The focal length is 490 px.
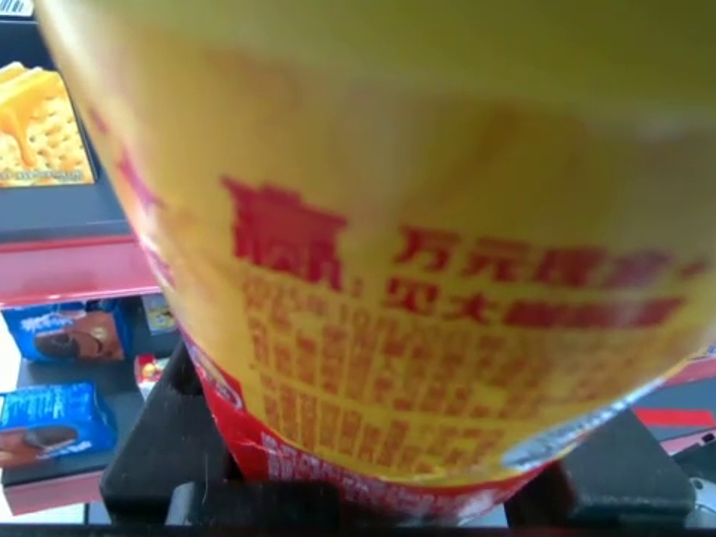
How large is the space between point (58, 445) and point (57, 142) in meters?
0.38

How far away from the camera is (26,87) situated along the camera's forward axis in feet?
0.79

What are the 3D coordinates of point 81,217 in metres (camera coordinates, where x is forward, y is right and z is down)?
(0.273, -0.161, -0.030)

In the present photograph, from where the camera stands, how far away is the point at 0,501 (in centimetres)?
49.2

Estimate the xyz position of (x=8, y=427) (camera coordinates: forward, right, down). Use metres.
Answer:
(0.458, -0.347, 0.158)

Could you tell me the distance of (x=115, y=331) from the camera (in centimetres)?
57.3

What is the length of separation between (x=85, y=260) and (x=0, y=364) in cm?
42.3

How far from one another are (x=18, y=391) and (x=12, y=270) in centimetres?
29.9

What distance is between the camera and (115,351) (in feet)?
1.93

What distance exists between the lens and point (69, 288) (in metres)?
0.27

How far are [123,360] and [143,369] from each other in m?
0.09

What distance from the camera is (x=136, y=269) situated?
0.28 meters

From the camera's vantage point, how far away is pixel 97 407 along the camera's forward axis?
1.651 feet

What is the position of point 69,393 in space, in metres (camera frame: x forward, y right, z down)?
(0.487, -0.301, 0.130)

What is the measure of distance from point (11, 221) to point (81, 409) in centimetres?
29.3

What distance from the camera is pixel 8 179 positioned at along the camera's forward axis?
0.27 metres

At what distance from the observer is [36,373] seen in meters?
0.56
